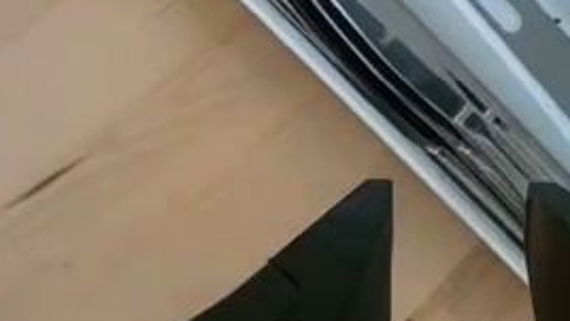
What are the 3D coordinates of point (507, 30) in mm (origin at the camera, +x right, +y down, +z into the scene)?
(100, -58, 295)

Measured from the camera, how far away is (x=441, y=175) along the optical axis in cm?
25.9

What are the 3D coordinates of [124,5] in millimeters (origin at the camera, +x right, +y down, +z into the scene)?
(-61, -61, 273)

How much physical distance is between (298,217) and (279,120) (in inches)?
1.59

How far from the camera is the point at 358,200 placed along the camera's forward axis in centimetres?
9.7

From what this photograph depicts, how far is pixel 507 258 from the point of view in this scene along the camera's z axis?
0.851ft

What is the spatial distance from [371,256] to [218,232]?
203mm

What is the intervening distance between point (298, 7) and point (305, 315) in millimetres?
216

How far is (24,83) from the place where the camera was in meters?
0.27

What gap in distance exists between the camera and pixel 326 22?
270 millimetres

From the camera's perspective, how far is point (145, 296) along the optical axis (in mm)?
275

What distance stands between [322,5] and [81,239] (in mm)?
127

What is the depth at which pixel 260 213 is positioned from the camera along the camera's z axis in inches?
11.08

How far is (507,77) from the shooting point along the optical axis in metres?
0.27

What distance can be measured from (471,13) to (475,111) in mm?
43

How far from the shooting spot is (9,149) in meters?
0.27

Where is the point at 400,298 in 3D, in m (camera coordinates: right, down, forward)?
(0.049, 0.058, 0.291)

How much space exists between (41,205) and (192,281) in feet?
0.20
